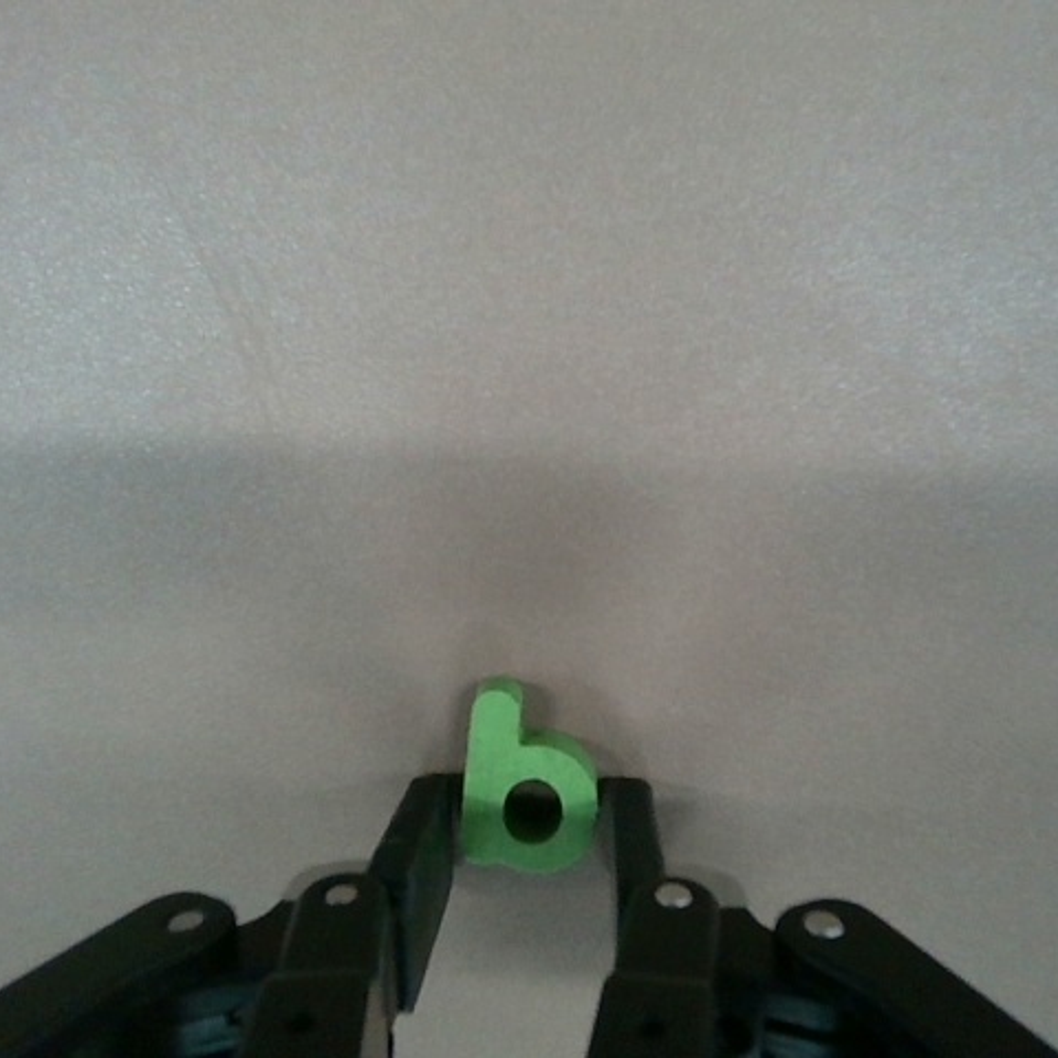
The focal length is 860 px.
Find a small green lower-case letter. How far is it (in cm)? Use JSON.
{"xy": [532, 781], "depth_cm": 15.5}
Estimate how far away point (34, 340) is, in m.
0.147
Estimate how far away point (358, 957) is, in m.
0.101
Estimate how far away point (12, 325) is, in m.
0.147
